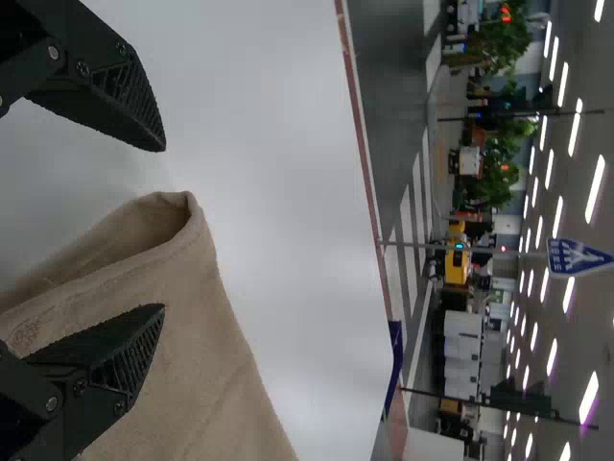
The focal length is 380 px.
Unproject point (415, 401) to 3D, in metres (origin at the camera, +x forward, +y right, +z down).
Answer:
(6.924, 2.025, 3.238)

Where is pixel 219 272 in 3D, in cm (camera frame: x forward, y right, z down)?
(34.6, -8.0, 4.2)

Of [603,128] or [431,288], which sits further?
[431,288]

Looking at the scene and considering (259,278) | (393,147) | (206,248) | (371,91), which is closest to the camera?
(206,248)

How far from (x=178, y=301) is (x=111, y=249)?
7.1cm

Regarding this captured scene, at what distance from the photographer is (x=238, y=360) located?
13.76 inches

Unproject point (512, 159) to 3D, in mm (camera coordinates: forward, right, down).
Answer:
(8704, 4801, -1556)

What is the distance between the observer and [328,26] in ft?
1.731

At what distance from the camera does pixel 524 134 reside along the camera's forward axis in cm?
861.1

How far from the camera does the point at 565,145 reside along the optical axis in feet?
22.666

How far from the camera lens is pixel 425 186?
631.3 cm

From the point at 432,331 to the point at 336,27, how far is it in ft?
27.874

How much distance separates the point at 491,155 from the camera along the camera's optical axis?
28.639 feet

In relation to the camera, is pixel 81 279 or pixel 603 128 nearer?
pixel 81 279

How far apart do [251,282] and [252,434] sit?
0.504 ft

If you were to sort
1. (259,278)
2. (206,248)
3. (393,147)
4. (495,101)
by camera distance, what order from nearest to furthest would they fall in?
1. (206,248)
2. (259,278)
3. (393,147)
4. (495,101)

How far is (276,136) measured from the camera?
1.391ft

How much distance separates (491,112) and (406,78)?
4.051 m

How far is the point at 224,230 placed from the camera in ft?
1.153

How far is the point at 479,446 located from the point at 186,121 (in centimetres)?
1003.4

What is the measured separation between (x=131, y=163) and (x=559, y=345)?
808.2 cm

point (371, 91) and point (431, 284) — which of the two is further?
point (431, 284)

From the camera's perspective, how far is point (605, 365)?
5.042 meters
